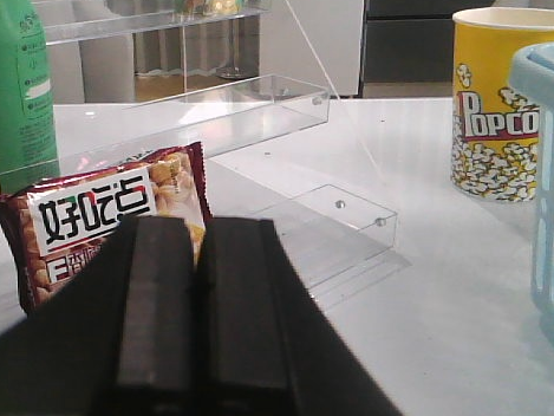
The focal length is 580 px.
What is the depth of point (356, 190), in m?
0.62
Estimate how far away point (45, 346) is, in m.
0.07
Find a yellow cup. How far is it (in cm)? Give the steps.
Pixel: (495, 128)
Edges: (512, 201), (513, 8)
Size in pixels = √((513 − 512)² + (201 − 8)²) = 193 px
Actual size ≈ 19.6 cm
Depth = focal length × actual size / size in pixels = 580 × 19.6 / 193 = 58.9 cm
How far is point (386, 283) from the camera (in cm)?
46.1
